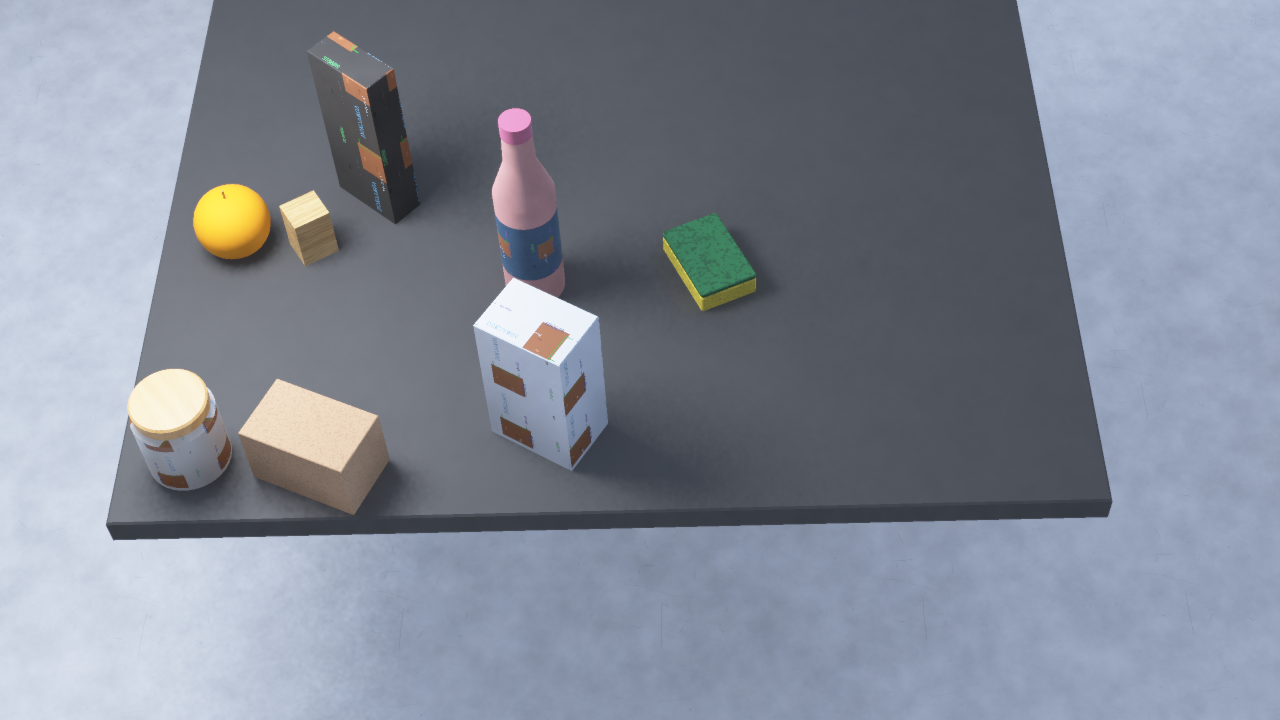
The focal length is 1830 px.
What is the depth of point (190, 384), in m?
1.658
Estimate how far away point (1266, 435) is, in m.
2.489
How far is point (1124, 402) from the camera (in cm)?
253.1
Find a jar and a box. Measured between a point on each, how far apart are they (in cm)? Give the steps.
Jar: pixel (179, 429), depth ~ 163.0 cm
Box: pixel (315, 446), depth ~ 164.1 cm
Gap in the image plane ~ 12.1 cm
Depth gap = 164.1 - 163.0 = 1.1 cm
Total distance = sqrt(gap in the image plane**2 + depth gap**2) = sqrt(12.1**2 + 1.1**2) = 12.1 cm
